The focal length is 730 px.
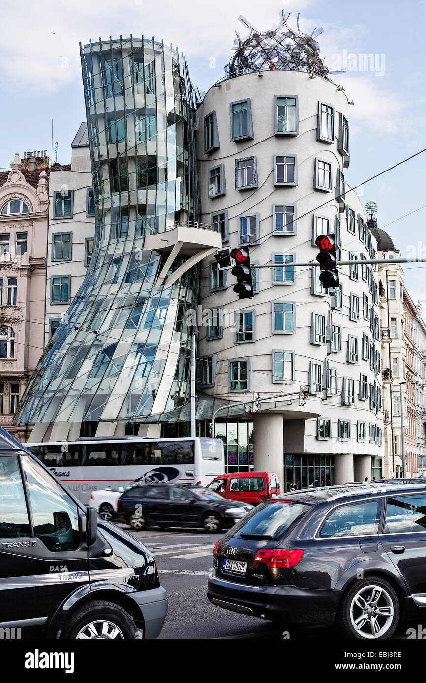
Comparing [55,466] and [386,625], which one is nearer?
[386,625]

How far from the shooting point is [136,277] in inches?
1738

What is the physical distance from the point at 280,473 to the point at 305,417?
4517 mm

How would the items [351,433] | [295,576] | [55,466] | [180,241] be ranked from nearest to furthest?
1. [295,576]
2. [55,466]
3. [180,241]
4. [351,433]

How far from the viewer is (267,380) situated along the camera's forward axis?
43312 millimetres

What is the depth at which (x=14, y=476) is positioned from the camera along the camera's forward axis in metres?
5.64

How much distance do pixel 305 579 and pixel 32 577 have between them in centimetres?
254

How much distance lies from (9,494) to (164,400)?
3562 centimetres

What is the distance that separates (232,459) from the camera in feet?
151

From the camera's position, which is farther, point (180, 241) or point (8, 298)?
point (8, 298)

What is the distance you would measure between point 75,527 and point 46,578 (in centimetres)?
48

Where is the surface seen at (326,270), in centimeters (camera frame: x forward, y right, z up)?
(1341, 208, 131)

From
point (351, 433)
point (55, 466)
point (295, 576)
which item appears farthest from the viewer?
point (351, 433)

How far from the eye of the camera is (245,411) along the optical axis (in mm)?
39812

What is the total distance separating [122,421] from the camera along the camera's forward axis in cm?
4066

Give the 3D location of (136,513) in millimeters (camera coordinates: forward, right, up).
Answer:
(22641, -2386, -5344)

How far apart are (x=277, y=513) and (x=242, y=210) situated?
3956cm

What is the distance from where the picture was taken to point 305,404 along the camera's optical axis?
43.2 meters

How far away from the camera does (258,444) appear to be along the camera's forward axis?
44344 millimetres

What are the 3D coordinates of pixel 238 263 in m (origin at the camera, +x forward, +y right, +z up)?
(14.35, 0.51, 1.53)

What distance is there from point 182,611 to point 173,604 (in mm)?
511

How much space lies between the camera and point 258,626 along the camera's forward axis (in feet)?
25.8
